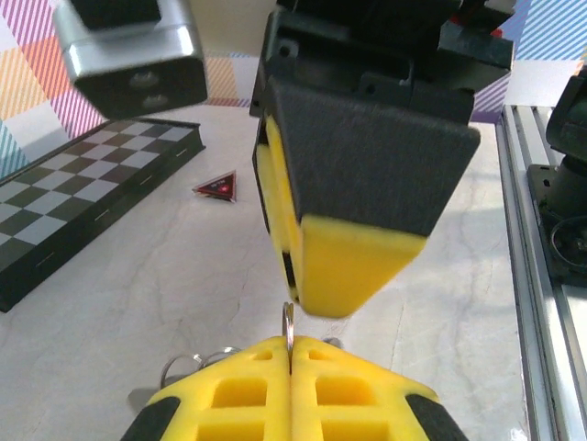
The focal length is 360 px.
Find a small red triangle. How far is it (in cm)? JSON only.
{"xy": [217, 186], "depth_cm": 48.6}
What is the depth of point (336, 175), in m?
0.088
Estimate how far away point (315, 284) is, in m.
0.099
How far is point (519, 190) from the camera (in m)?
0.435
